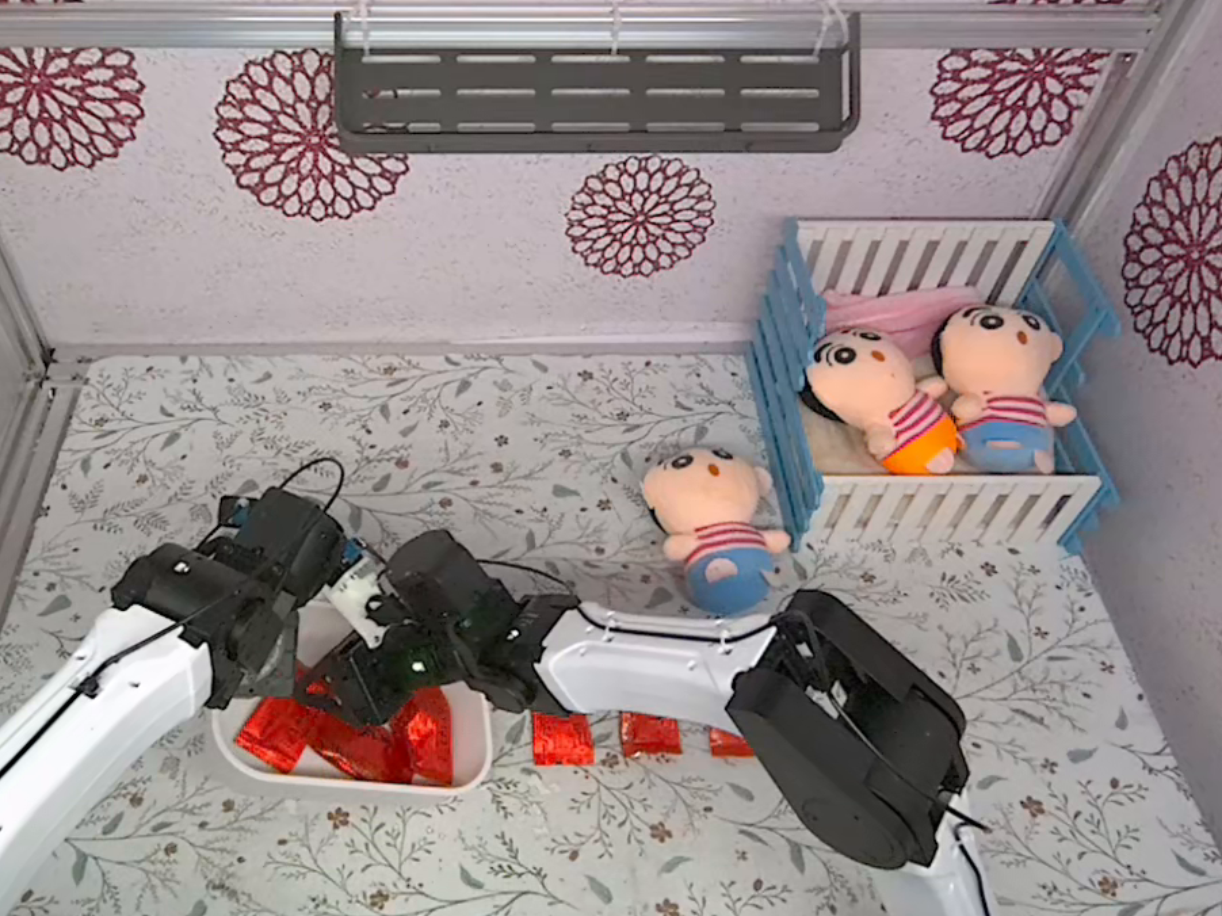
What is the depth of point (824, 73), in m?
0.952
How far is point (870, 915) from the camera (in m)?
0.831
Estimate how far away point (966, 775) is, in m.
0.571
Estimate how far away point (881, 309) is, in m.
1.130
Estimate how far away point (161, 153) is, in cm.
107.1
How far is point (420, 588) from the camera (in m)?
0.743
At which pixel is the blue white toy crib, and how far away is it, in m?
(916, 384), 1.047 m
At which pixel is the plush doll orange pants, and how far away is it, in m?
(865, 377), 1.028 m
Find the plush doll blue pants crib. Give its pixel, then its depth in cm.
(1001, 359), 101.7 cm
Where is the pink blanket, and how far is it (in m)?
(916, 319), 1.122 m
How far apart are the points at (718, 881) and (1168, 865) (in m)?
0.384
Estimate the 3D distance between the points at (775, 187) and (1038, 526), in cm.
45.3
